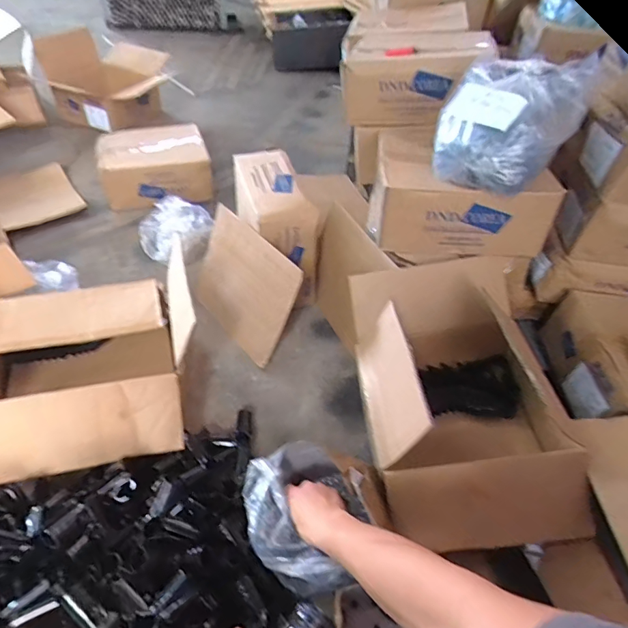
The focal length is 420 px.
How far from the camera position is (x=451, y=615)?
1.231 feet

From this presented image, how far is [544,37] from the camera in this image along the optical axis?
1308mm

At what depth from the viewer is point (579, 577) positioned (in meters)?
0.692

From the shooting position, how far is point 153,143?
1.466 metres

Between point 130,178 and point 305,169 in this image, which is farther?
point 305,169

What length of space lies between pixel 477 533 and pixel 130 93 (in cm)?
200.4

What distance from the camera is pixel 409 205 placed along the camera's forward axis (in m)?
0.805

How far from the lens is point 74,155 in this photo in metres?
1.563

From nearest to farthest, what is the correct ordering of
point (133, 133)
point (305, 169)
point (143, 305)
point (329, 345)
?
point (143, 305)
point (329, 345)
point (133, 133)
point (305, 169)

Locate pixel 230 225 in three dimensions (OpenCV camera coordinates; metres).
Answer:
(-0.197, -0.209, 1.001)

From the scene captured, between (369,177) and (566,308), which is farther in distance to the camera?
(369,177)

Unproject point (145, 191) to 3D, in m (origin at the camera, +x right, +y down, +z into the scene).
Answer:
(-0.536, -0.390, 1.350)

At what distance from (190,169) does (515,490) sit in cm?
128.7

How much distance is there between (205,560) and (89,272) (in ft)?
2.966

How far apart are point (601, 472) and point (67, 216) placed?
152.8 centimetres

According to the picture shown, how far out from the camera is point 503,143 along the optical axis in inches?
29.06

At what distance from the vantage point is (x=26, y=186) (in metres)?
1.453

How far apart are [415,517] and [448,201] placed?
554mm

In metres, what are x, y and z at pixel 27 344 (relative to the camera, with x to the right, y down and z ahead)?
(-0.550, 0.058, 0.814)

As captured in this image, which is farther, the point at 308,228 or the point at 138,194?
the point at 138,194

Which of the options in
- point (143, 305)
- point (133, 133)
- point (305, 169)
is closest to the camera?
point (143, 305)

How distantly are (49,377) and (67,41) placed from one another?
1.848 m

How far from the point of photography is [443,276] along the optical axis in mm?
920
